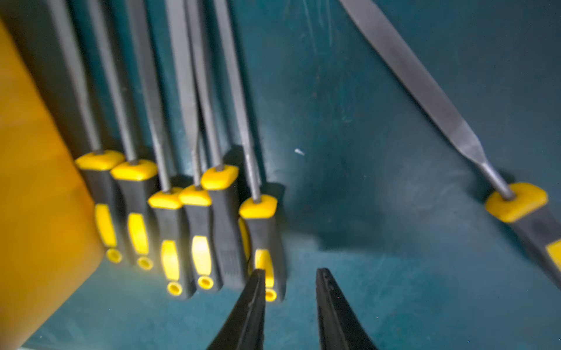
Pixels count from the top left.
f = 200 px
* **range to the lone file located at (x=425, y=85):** 7.6 cm.
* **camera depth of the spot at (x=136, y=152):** 9.6 cm.
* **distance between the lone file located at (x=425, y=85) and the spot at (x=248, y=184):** 8.4 cm.
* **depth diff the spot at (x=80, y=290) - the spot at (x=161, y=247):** 4.1 cm.
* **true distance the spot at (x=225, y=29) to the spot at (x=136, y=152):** 6.8 cm.
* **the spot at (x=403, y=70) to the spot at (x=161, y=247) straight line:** 13.5 cm.
